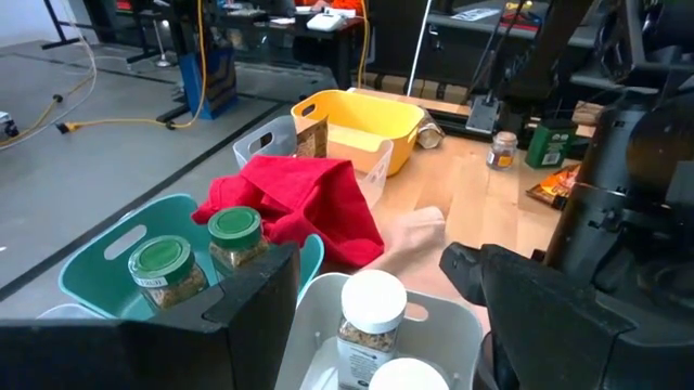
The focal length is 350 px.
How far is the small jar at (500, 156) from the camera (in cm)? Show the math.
Real size ≈ 6.9 cm
Edges: (496, 170), (508, 131)
Size in pixels = √((508 - 496)² + (170 - 131)²) = 41 px
Distance from the camera = focal length · real size / size in pixels = 350 · 6.9 / 41 = 58.9 cm
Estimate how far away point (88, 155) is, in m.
2.430
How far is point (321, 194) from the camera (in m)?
0.403
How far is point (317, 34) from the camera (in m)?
2.105
